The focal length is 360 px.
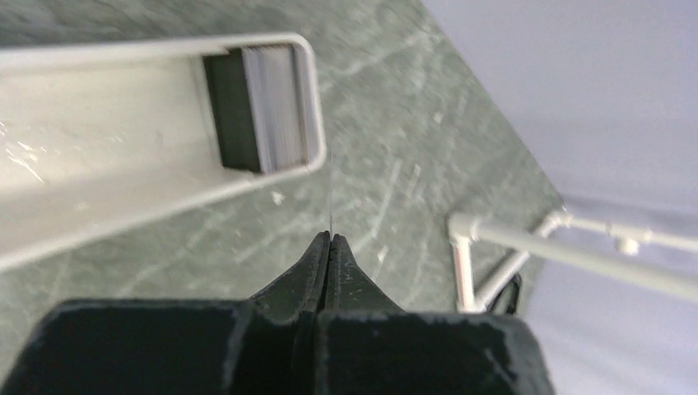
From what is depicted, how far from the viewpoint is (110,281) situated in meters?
0.26

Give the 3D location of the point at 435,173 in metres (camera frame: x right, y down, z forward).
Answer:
(0.122, -0.037, 0.493)

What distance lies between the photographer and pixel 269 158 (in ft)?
0.83

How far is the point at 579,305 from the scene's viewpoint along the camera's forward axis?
2.771 feet

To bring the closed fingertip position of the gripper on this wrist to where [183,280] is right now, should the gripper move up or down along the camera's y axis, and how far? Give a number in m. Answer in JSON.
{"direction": "down", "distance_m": 0.049}

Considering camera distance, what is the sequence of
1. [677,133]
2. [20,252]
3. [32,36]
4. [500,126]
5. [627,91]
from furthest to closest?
[500,126], [677,133], [627,91], [32,36], [20,252]

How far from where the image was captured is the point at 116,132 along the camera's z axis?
9.37 inches

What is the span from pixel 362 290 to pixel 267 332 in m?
0.05

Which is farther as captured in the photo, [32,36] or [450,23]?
[450,23]

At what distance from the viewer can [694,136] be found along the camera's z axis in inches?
16.91

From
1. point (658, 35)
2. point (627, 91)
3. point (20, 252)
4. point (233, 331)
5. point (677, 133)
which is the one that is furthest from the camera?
point (677, 133)

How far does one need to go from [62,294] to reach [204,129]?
0.492 ft

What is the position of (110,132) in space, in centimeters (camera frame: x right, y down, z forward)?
(-15.9, -4.5, 23.6)

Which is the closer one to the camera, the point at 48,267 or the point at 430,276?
the point at 48,267

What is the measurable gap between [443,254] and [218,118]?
40.1 cm

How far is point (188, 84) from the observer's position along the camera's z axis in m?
0.26

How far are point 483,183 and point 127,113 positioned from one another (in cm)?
51.1

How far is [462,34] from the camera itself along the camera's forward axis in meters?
0.43

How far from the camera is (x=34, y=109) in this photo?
209 millimetres

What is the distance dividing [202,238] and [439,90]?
33.7cm

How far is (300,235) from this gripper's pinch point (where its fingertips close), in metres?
0.22

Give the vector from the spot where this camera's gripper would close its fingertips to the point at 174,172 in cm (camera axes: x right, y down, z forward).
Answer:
(-12.5, -3.8, 11.8)

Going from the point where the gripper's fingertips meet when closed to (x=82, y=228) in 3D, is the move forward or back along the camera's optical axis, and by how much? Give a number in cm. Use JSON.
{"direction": "forward", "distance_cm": 5.3}

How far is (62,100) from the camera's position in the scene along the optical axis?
216 millimetres

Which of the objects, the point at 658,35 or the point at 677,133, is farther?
the point at 677,133

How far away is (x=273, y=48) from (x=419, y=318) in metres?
0.24

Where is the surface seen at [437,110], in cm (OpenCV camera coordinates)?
(11.7, -11.6, 46.4)
